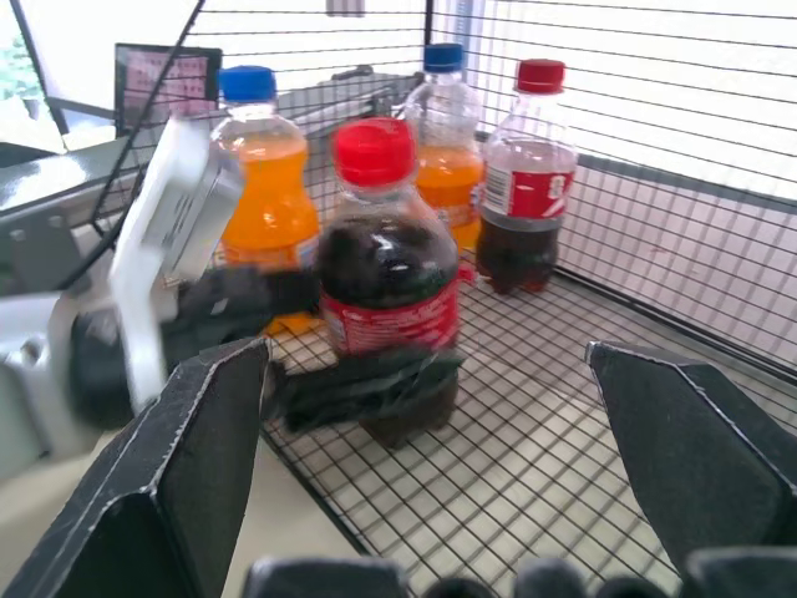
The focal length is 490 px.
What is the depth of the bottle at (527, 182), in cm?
32.6
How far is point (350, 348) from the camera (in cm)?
20.8
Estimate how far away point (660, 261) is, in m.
0.414
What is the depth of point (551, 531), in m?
0.222
